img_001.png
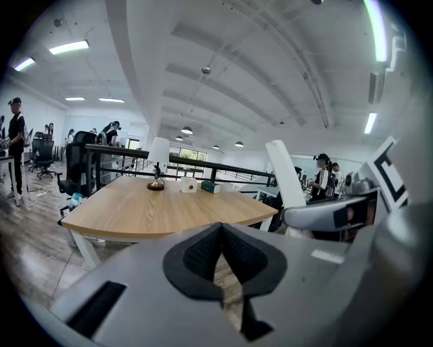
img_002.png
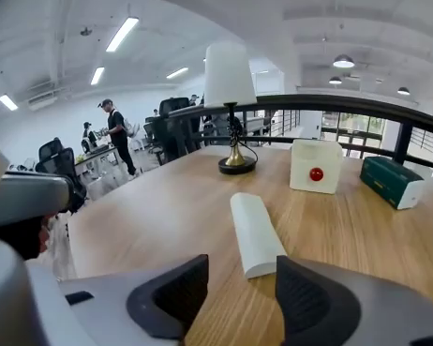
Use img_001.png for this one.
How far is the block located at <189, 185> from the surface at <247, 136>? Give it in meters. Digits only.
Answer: 6.22
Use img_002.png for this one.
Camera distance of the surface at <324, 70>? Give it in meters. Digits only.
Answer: 3.64
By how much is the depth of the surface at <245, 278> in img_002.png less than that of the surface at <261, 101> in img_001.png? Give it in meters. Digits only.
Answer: 3.08
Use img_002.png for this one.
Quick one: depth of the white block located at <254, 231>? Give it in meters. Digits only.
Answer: 0.19
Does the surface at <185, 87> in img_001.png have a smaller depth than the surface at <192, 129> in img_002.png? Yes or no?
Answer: no
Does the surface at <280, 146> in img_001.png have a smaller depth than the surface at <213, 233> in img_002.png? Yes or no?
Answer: yes
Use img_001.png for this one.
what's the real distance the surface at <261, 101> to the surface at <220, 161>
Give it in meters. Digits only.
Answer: 4.08
